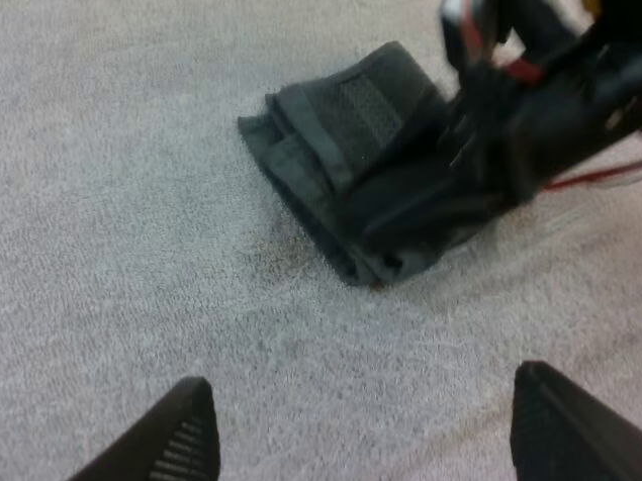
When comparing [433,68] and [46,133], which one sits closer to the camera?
[46,133]

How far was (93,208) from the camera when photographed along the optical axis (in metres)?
0.332

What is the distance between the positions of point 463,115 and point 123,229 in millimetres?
186

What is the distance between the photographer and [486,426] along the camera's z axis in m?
0.352

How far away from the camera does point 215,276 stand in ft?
1.108

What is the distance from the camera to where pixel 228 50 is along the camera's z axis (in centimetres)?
42.5

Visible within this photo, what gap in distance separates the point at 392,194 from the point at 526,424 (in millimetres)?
192

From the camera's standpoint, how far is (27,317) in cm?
29.2

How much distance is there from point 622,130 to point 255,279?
19.7 cm

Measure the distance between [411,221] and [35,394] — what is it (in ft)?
0.604

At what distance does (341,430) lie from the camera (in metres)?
0.320

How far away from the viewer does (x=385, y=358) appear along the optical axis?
0.352 metres

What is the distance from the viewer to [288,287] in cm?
35.1

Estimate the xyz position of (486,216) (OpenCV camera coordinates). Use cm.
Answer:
(7.5, -1.1, 27.7)

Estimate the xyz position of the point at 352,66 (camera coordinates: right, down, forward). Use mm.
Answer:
(23, -125, 446)

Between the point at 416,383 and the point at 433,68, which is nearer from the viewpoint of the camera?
the point at 416,383

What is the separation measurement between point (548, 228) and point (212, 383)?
279 millimetres

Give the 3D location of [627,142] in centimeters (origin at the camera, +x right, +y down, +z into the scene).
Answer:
(27.1, -8.6, 54.7)

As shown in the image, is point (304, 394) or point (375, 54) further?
point (375, 54)

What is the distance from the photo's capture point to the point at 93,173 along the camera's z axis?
0.342 metres

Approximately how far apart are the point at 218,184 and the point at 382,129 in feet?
0.395
